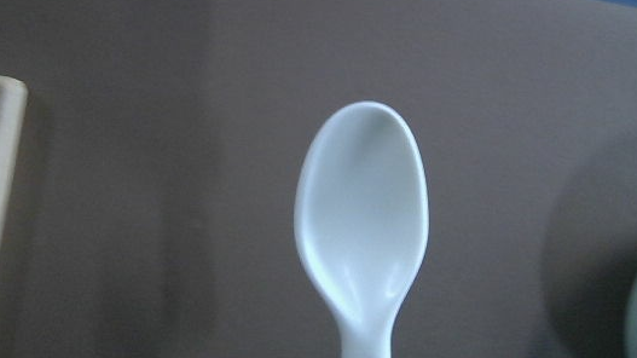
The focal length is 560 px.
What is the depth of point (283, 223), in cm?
24.5
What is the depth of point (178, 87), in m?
0.239
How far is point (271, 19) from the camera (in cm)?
24.4
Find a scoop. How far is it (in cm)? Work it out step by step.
Location: (362, 197)
Edges: (297, 249), (424, 249)
Size in pixels = 424 - 297 = 127 px
True size: about 3.4 cm
Depth = focal length * true size / size in pixels = 560 * 3.4 / 127 = 15.0 cm
